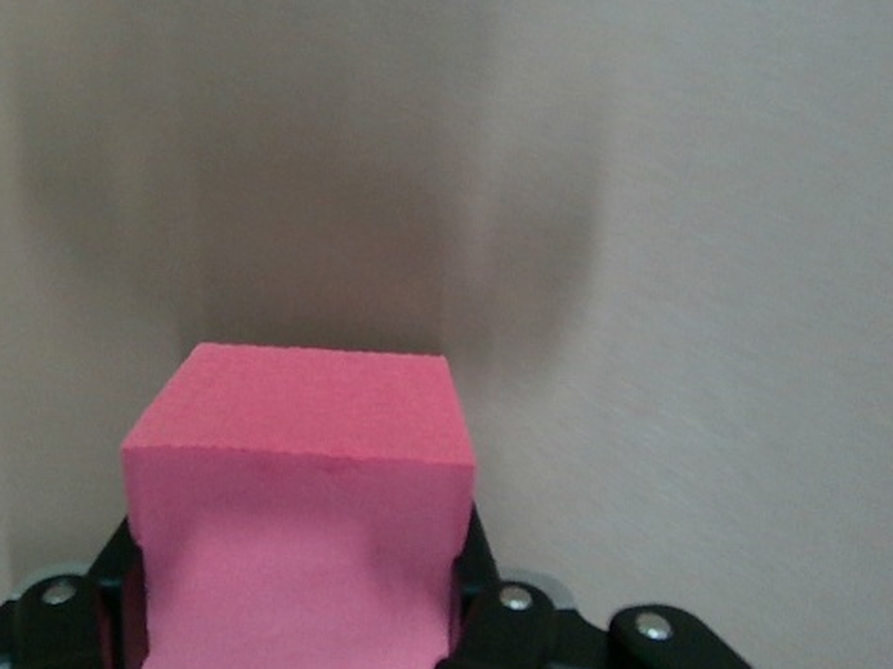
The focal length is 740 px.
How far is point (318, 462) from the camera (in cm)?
12.3
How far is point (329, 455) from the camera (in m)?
0.123
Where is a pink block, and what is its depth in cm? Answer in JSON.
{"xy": [299, 479], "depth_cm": 12.4}
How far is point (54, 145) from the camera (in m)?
0.196
